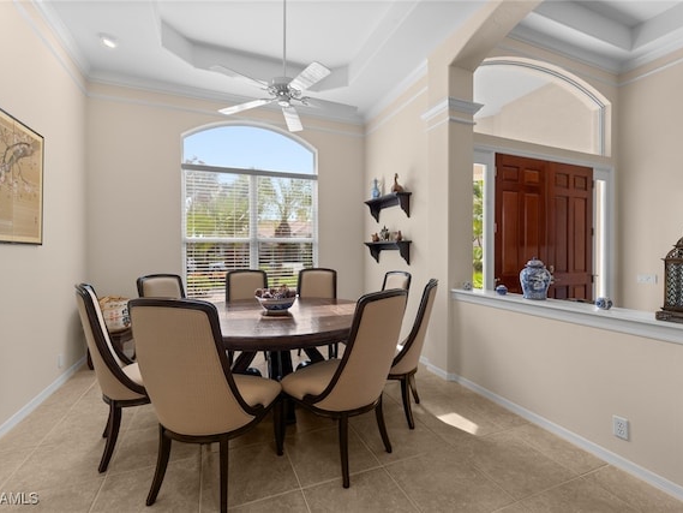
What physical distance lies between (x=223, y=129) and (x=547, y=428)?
4.65 meters

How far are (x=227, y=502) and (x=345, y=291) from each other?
3440 mm

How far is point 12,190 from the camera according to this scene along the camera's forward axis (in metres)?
2.31

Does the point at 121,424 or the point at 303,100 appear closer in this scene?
the point at 121,424

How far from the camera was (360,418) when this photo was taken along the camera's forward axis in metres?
2.42

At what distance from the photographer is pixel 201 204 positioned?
167 inches

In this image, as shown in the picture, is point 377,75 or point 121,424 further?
point 377,75

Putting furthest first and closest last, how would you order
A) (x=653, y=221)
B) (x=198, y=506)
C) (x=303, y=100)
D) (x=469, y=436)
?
(x=653, y=221) > (x=303, y=100) > (x=469, y=436) > (x=198, y=506)

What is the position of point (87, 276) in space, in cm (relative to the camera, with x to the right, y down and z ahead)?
(-284, 23, 364)

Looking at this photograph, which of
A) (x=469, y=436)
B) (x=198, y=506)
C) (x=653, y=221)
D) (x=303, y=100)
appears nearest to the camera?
(x=198, y=506)

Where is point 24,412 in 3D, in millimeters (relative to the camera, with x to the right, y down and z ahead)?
(-2337, 1150, 2403)

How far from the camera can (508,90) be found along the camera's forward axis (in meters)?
4.47

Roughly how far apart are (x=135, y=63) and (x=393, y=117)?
9.77 feet

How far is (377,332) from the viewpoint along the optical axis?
66.9 inches

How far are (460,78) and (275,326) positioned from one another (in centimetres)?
279

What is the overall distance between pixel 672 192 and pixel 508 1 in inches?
108

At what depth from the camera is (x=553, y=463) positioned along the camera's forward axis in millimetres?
1903

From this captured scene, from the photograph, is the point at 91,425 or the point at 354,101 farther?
the point at 354,101

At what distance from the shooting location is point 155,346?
1402 mm

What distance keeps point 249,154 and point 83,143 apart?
1804mm

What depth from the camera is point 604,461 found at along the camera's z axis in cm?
191

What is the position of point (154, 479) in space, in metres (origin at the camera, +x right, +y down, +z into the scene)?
(-0.91, 1.09, 1.59)

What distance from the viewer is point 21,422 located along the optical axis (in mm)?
2329
